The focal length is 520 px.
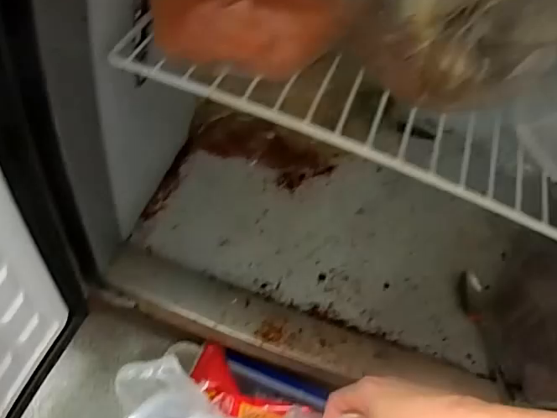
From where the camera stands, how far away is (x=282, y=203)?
0.686 metres

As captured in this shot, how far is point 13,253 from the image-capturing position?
1.297 ft

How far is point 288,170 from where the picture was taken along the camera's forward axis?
715 mm

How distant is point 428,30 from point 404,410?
0.277 m

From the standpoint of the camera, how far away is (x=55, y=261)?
47.3 cm

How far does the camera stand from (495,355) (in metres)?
0.587

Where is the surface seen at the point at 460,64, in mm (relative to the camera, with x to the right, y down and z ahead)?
(130, -111, 358)

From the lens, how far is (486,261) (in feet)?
2.220

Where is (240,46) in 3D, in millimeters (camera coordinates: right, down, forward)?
(-31, -116, 358)

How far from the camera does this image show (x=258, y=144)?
715 millimetres

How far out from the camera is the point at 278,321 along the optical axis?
0.578m

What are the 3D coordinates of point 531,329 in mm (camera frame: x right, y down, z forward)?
(300, 141, 550)

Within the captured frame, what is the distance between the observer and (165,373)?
0.571 m
